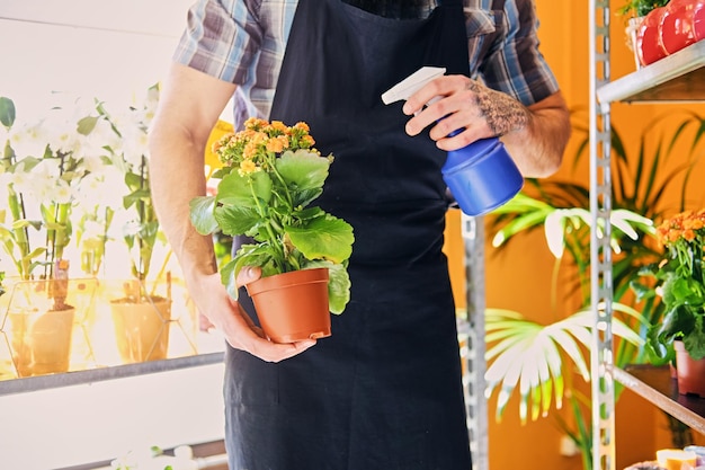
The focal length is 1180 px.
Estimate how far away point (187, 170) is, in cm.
173.4
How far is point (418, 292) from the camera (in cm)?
184.3
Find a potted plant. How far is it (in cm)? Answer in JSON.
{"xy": [137, 238], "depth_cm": 220.5}
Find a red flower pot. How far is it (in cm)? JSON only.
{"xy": [293, 304], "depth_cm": 148.8}
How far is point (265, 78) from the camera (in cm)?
180.8
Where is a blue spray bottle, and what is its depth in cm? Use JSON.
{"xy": [469, 162], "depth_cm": 155.8}
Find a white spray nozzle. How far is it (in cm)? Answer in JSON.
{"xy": [411, 83], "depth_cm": 154.0}
